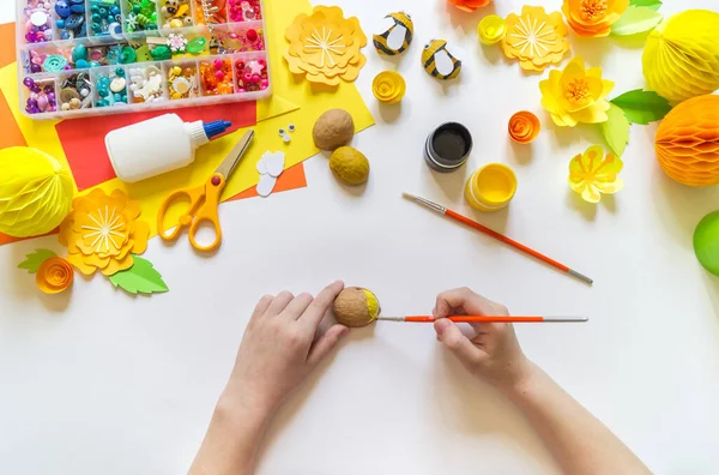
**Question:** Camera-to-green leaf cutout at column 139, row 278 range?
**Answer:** The green leaf cutout at column 139, row 278 lies at roughly 618 mm from the camera.

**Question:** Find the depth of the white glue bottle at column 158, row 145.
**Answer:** Looking through the camera, the white glue bottle at column 158, row 145 is about 609 mm away.

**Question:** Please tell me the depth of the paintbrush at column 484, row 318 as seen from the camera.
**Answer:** In camera coordinates, the paintbrush at column 484, row 318 has a depth of 577 mm.

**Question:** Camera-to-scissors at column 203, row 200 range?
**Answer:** The depth of the scissors at column 203, row 200 is 626 mm.

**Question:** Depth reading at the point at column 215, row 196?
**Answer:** The distance between the camera and the point at column 215, row 196 comes out to 623 mm.

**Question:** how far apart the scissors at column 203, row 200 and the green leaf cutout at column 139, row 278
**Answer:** The Euclidean distance from the scissors at column 203, row 200 to the green leaf cutout at column 139, row 278 measures 84 mm.

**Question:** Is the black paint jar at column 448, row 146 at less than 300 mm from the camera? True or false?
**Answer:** False

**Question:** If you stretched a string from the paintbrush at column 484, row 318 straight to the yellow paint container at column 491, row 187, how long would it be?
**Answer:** The distance of the paintbrush at column 484, row 318 from the yellow paint container at column 491, row 187 is about 117 mm.

